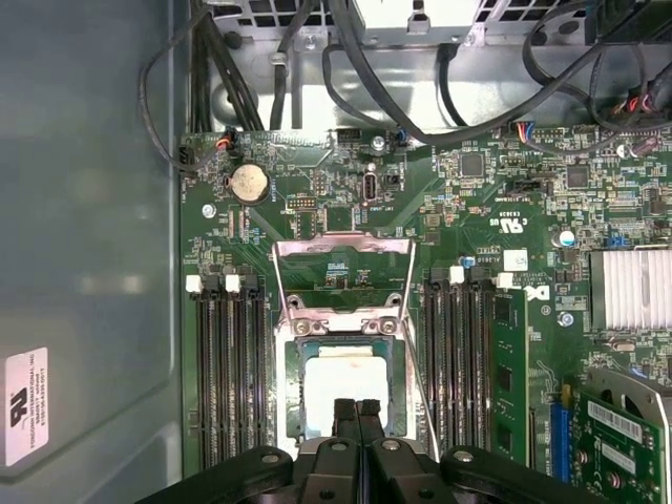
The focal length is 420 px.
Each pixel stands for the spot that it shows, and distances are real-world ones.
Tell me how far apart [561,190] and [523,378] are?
4.17 inches

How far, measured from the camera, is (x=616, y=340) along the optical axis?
0.224 meters

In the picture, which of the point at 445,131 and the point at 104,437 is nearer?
the point at 104,437

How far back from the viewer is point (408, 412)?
22.4 centimetres

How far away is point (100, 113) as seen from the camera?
15.9 cm

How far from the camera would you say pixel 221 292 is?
22.3 centimetres

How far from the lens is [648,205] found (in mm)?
227

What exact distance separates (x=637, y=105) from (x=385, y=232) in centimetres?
14.7

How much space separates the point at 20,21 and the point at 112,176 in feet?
0.202

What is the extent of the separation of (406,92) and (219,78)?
0.112 meters

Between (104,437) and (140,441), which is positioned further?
(140,441)

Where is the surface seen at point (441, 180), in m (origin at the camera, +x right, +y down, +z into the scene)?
(0.060, -0.042, 0.229)

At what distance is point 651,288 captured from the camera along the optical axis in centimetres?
21.7

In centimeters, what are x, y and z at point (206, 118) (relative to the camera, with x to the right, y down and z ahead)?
(-7.5, -8.2, 24.6)

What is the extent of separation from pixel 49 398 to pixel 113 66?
5.09 inches

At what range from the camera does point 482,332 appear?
0.729 feet

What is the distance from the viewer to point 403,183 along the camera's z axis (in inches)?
9.05

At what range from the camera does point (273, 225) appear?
0.230 meters

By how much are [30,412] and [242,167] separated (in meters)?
0.146

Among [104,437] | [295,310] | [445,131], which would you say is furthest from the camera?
[445,131]

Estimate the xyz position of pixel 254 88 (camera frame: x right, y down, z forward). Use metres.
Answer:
(-0.047, -0.101, 0.249)

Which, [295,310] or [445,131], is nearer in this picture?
[295,310]

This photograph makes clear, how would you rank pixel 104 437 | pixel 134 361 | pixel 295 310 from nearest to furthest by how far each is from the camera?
pixel 104 437 → pixel 134 361 → pixel 295 310
